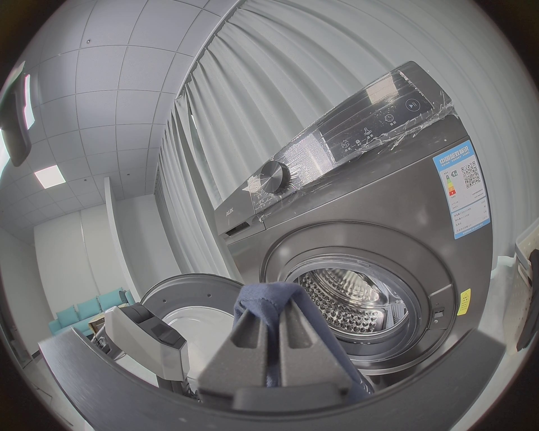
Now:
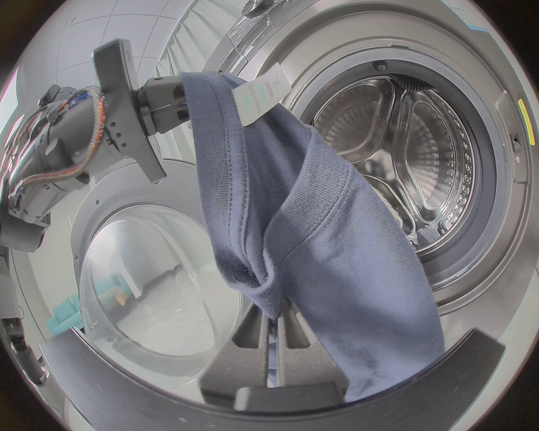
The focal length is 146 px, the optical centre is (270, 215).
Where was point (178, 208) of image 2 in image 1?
[223, 310]
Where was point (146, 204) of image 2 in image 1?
[203, 307]
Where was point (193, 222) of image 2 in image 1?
[233, 317]
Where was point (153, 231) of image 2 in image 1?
[208, 321]
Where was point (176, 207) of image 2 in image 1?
[223, 310]
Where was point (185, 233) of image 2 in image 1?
[228, 323]
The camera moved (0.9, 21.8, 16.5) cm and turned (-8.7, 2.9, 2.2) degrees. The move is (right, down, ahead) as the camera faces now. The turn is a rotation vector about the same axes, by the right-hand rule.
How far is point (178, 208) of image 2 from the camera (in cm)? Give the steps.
Match in image 1: (223, 310)
Lens distortion: too large to triangulate
Depth ≈ 20.3 cm
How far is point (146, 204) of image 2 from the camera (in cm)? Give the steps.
Match in image 1: (203, 307)
Lens distortion: too large to triangulate
Depth ≈ 18.9 cm
